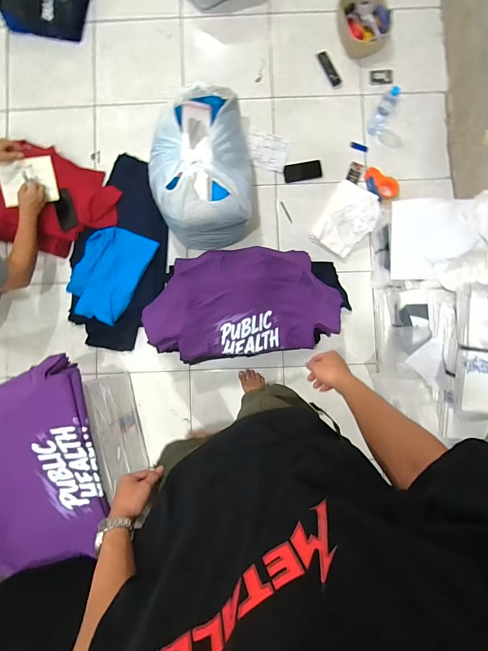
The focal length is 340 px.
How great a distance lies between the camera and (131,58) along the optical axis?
1434 millimetres

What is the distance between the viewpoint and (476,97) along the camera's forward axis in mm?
1251

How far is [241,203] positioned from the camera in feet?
3.58

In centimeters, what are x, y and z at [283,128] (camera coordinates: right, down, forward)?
(16.7, -83.6, 142.3)

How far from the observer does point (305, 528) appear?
252 millimetres

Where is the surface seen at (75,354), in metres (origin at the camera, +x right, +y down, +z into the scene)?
(-0.710, 0.122, 1.417)

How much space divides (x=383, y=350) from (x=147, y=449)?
3.330 feet

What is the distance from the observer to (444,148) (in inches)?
54.30

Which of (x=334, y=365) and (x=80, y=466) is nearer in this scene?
(x=334, y=365)

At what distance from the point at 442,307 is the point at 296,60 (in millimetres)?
1199

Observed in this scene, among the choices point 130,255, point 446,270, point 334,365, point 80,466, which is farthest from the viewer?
point 130,255

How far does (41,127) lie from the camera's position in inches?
55.85

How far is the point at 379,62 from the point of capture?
140.0 centimetres

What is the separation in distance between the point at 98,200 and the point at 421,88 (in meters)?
1.42

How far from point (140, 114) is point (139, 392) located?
3.849 ft

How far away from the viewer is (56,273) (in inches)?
55.33

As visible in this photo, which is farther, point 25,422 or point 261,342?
point 261,342

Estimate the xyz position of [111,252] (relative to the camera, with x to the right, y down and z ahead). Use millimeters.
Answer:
(-521, -288, 1319)

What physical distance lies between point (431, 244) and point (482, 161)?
0.43 m

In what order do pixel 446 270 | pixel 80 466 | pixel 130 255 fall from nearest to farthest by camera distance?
pixel 80 466
pixel 446 270
pixel 130 255

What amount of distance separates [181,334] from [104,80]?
3.805 ft

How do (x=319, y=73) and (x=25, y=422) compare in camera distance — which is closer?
(x=25, y=422)

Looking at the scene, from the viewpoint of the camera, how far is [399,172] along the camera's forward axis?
1401 mm
